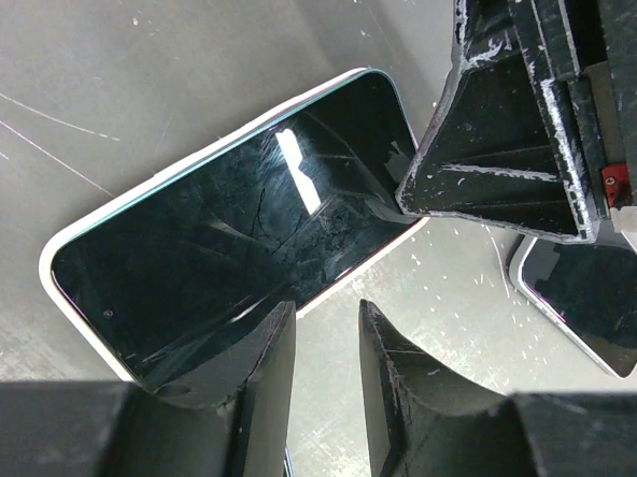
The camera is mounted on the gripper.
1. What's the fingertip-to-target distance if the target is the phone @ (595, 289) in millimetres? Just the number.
199
